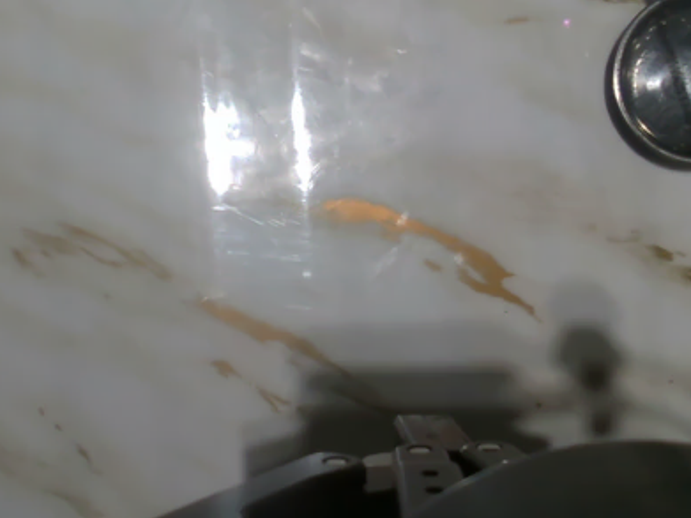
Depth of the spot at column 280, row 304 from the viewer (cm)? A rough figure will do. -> 37 cm.
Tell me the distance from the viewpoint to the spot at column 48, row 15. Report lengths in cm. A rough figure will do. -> Its depth is about 36 cm.
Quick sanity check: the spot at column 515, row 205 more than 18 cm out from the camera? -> yes
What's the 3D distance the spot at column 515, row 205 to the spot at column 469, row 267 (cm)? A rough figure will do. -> It's about 4 cm.
